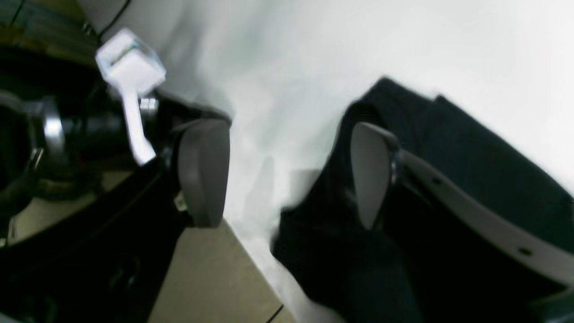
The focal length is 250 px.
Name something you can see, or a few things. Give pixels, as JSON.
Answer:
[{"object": "black cloth", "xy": [470, 147]}]

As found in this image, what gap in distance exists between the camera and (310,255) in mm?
297

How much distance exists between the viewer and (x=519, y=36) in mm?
220

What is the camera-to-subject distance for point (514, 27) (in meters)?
0.222

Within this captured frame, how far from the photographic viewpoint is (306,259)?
299mm

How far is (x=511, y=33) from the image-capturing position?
0.222 m

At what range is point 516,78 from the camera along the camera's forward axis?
0.220 m

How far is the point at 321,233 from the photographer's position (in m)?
0.290
